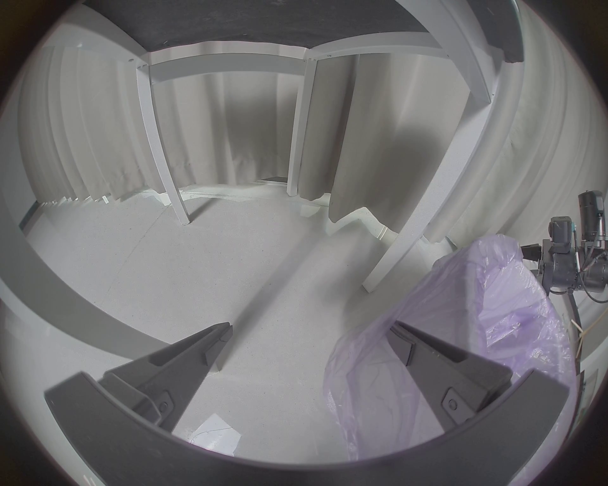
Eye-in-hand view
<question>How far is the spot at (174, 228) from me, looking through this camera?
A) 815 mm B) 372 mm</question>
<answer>B)</answer>
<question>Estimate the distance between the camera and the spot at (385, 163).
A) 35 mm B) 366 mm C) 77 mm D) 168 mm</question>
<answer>B)</answer>
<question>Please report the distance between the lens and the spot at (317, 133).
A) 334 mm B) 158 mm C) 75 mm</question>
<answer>A)</answer>
